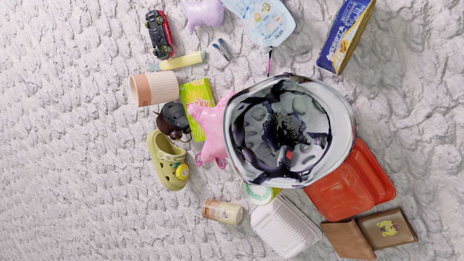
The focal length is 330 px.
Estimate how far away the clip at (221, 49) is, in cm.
77.5
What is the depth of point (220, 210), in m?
0.91
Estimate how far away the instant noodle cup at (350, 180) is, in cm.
73.3
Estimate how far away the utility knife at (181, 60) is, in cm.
85.3
